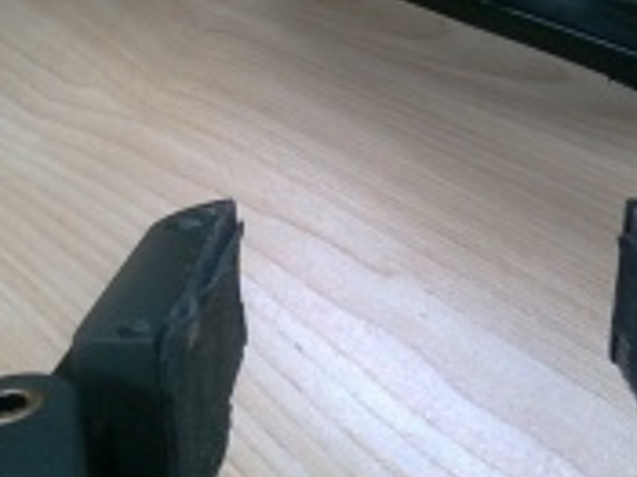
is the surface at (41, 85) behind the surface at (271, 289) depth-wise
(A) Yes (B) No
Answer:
(A)
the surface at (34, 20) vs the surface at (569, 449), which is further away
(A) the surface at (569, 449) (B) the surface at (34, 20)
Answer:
(B)
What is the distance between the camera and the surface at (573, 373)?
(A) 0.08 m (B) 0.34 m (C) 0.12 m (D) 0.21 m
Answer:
(D)
